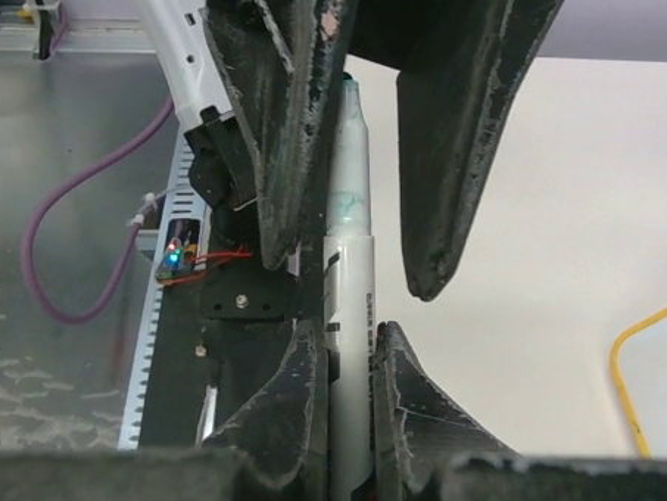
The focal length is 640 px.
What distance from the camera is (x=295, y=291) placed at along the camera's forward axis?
0.544 metres

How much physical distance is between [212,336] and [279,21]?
411 mm

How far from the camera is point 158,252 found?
1.882 feet

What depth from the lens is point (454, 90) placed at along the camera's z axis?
0.128 metres

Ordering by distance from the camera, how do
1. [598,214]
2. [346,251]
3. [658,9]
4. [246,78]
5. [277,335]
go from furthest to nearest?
[658,9] > [598,214] > [277,335] > [246,78] > [346,251]

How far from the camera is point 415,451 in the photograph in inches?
2.90

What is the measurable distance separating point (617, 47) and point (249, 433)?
85.7 centimetres

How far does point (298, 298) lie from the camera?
54.5cm

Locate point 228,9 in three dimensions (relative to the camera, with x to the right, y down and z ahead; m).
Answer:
(-0.025, -0.058, 0.156)

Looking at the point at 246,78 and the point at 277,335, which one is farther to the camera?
the point at 277,335

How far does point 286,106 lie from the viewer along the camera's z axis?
0.132 m

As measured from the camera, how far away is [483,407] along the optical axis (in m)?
0.492

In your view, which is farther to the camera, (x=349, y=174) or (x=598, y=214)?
(x=598, y=214)

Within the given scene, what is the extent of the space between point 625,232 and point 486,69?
53.7 centimetres

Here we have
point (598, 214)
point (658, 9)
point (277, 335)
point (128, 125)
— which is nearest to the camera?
point (277, 335)

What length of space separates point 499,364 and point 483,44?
16.81 inches

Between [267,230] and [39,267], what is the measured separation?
1.653 ft

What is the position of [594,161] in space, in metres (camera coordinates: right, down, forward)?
(0.272, -0.093, 0.651)

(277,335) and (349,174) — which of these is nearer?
(349,174)

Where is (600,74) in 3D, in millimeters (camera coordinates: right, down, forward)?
(314, -207, 736)

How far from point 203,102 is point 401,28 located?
0.305m

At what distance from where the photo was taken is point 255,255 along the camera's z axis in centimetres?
55.9

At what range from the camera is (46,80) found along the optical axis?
2.341 ft
